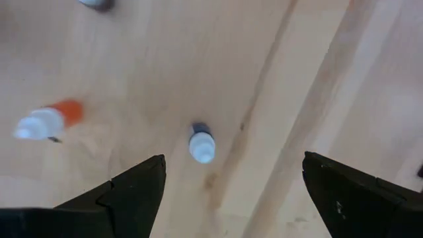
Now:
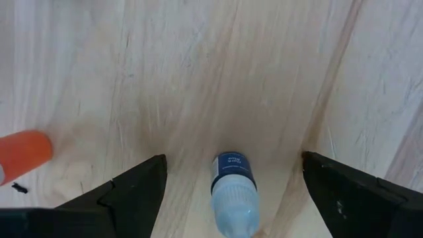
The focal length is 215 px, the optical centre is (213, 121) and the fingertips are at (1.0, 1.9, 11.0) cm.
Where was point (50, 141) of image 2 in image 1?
[82, 107]
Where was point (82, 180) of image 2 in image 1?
[102, 138]
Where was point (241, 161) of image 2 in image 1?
[205, 128]
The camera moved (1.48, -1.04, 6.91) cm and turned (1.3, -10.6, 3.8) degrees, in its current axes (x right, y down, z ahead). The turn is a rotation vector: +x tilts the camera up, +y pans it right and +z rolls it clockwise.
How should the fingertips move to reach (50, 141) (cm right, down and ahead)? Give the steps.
Match in image 1: (82, 107)
Lens distortion: small
With the camera's turn undone = (82, 107) rotated by (-1.3, 10.6, -3.8) degrees = (131, 120)
Shift in x = 131 − 50 = 81 px
Pixels from centre = 131 − 213 = -82 px
Depth = (focal length × move right − pixels from centre × move ahead) / shift = (215 × 1.48 − (-82) × 6.91) / 81 = (318.2 − (-566.62)) / 81 = 884.82 / 81 = 10.9 cm
Right of the camera ≈ -8.4 cm
Down from the camera ≈ 1.1 cm
Offset = (right, down, depth) − fingertips = (-8.4, 1.1, 10.9) − (1.0, 1.9, 11.0) = (-9.4, -0.8, -0.1) cm
Between the fingers? no
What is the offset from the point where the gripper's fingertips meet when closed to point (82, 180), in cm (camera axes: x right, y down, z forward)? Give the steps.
Match in image 1: (102, 138)
Lens distortion: small
With the camera's turn undone = (102, 138) rotated by (-1.3, 10.6, -3.8) degrees = (150, 147)
Shift in x = 150 − 82 = 68 px
Pixels from centre = 150 − 213 = -63 px
Depth = (focal length × move right − pixels from centre × move ahead) / shift = (215 × 1.48 − (-63) × 6.91) / 68 = (318.2 − (-435.33)) / 68 = 753.53 / 68 = 11.1 cm
Right of the camera = (x − centre x) × depth / focal length = (82 − 213) × 11.1 / 215 = -6.8 cm
Down from the camera = (y − centre y) × depth / focal length = (180 − 121) × 11.1 / 215 = 3.0 cm
Offset = (right, down, depth) − fingertips = (-6.8, 3.0, 11.1) − (1.0, 1.9, 11.0) = (-7.8, 1.1, 0.1) cm
Between the fingers? no
